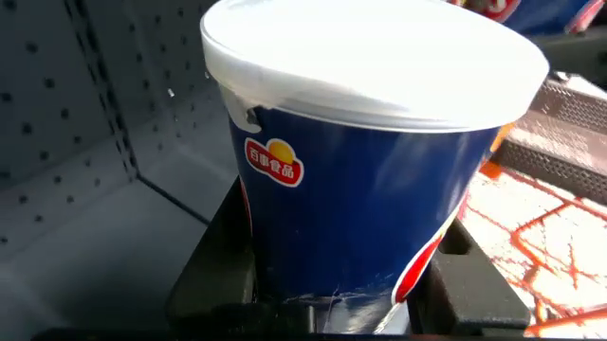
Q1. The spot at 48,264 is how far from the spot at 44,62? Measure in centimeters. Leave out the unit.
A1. 14.1

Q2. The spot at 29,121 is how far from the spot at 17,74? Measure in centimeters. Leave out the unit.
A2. 3.3

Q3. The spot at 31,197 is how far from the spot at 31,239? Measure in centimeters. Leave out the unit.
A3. 3.1

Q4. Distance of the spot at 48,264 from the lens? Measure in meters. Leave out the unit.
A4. 0.224

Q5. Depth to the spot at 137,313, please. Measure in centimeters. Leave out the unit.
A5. 22.0

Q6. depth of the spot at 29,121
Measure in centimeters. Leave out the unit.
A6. 21.1

